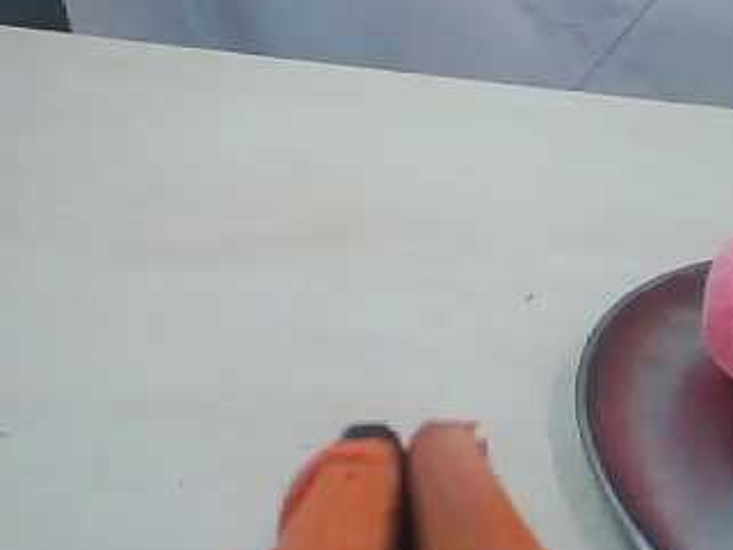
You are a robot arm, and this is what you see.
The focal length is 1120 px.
From where this photo was taken, how far away is pixel x=286, y=304? Answer in mm. Just the number. 472
What distance separates pixel x=398, y=188 from the camera? Answer in mm. Just the number. 567
Please identify which of pixel x=21, y=142 and pixel x=460, y=532 is nearest the camera. pixel x=460, y=532
Compare the depth of pixel x=670, y=28 and pixel x=540, y=142; which is closer to the camera? pixel x=540, y=142
In this picture, how far from the camera is pixel x=590, y=386? Answer in mm. Just the number. 424
Please determine how far apart pixel x=286, y=304 and pixel x=21, y=142 are. Answer in mm. Just the number. 188
Measure pixel x=540, y=142 to pixel x=670, y=28, straight line. Answer in mm. Just the number. 248
